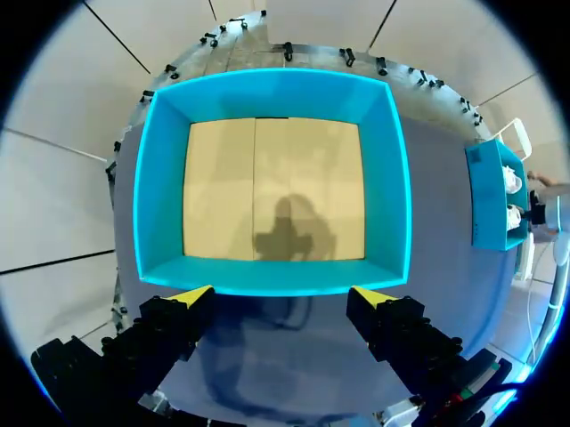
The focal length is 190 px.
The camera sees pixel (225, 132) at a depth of 13.2 in.
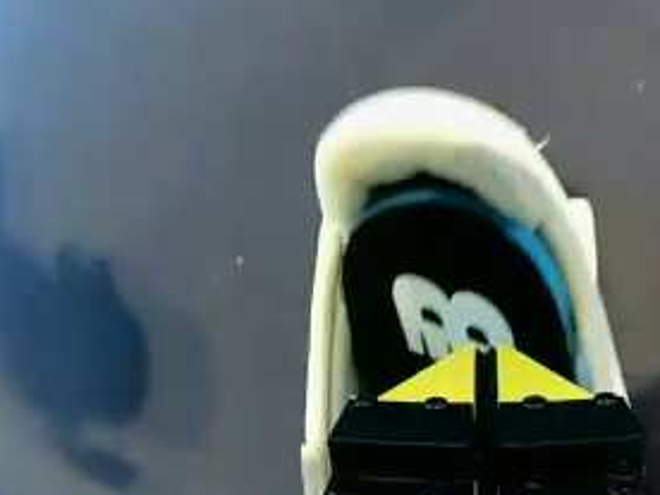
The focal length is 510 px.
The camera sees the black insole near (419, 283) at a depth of 4.4 in.
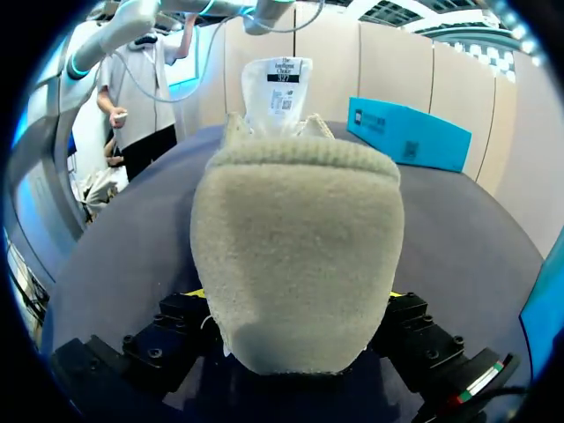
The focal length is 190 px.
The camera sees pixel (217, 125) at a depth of 31.3 in.
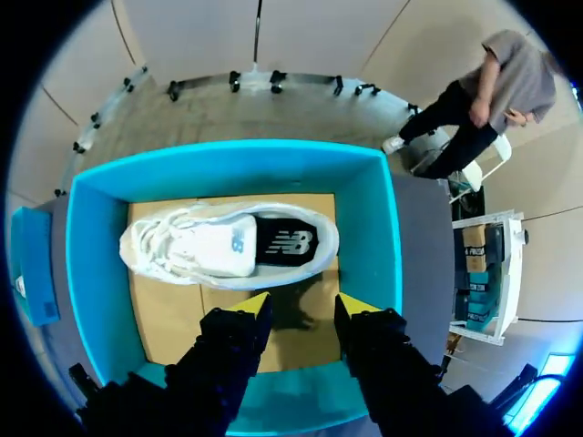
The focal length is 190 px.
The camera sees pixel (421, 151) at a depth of 55.7 in.
